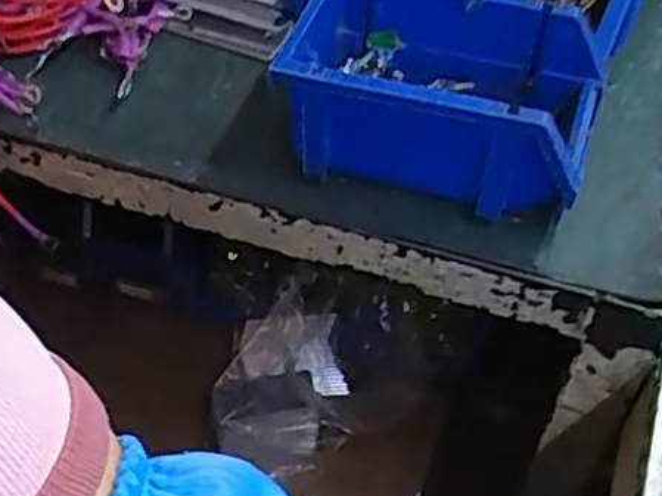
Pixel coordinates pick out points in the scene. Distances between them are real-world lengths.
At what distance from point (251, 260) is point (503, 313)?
487mm

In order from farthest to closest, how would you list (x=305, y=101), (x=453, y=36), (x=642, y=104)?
1. (x=642, y=104)
2. (x=453, y=36)
3. (x=305, y=101)

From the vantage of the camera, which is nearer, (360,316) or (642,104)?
(642,104)

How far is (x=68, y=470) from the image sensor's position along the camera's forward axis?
193 millimetres

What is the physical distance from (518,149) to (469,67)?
0.103m

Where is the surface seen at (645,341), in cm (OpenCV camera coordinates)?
(15.9, 4.8, 44.3)

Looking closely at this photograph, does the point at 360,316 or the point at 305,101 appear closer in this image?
the point at 305,101

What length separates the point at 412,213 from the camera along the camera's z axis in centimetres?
47.4

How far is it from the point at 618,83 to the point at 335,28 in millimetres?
186

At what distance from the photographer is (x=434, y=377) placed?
0.865m

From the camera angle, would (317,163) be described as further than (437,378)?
No

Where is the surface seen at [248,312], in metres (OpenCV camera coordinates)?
(-0.084, 0.066, 0.874)

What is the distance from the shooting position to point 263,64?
1.851 feet

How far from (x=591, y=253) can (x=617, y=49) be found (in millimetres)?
174

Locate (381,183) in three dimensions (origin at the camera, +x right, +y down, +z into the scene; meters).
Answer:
(0.027, -0.035, 0.481)

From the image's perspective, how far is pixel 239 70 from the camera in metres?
0.565

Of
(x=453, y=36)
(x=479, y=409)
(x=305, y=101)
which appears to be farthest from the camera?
(x=479, y=409)

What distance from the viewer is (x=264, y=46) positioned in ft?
1.891

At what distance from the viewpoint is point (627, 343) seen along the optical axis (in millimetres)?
448

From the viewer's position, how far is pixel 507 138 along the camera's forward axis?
1.389 feet

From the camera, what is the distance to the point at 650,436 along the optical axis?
15.98 inches

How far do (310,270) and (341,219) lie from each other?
29.7 centimetres

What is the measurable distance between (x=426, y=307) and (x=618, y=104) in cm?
36.1
